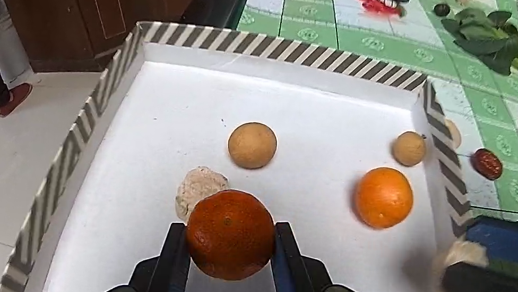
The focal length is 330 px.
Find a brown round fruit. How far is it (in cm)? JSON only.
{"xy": [231, 229], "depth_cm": 10.4}
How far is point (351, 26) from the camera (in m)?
0.314
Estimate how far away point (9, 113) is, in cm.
128.3
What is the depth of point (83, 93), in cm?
133.9
